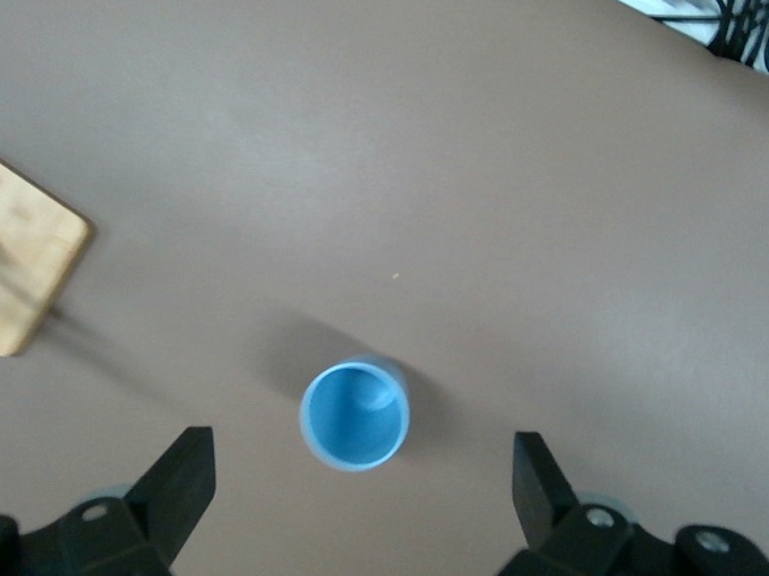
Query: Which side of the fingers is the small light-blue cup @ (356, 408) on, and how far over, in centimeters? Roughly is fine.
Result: 3 cm left.
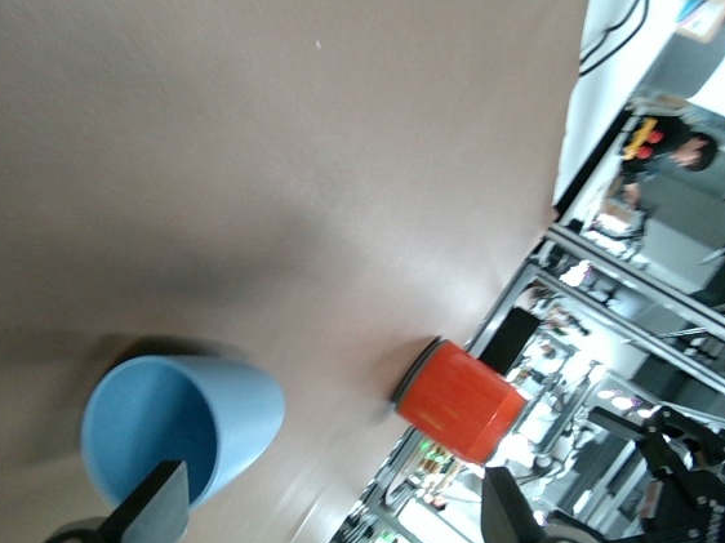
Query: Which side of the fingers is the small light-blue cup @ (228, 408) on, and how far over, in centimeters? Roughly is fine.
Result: 6 cm left.
